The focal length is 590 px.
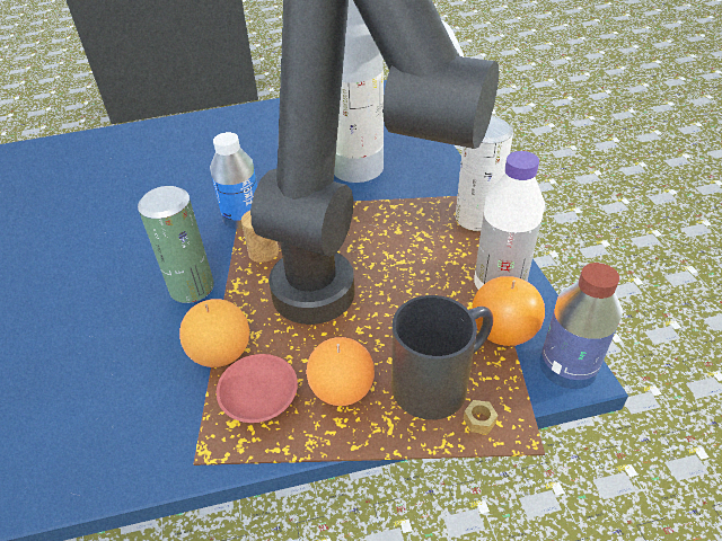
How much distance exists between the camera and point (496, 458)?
1.283 meters

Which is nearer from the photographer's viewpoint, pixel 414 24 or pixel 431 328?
pixel 414 24

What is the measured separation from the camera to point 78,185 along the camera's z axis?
33.47 inches

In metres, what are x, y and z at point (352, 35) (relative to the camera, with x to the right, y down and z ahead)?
(-0.010, -0.277, 0.692)

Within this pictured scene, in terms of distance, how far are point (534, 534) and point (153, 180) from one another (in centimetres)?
96.5

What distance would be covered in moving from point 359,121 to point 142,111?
6.243 feet

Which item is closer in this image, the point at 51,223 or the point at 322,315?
the point at 322,315

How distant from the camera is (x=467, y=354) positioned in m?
0.500

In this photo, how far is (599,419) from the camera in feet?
4.411

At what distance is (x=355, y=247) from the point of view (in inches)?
28.63

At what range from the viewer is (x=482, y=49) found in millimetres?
2735

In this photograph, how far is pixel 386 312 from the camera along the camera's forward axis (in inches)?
25.53

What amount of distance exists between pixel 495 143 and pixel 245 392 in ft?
1.229

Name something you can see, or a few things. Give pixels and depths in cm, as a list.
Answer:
- bottle (232, 179): 70.6 cm
- nut (480, 409): 55.1 cm
- can (176, 242): 60.3 cm

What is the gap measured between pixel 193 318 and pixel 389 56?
303mm

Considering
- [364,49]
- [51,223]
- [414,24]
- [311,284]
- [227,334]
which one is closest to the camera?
[414,24]

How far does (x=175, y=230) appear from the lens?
0.593m

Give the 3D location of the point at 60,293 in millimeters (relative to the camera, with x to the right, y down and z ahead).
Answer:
(-362, 28, 688)
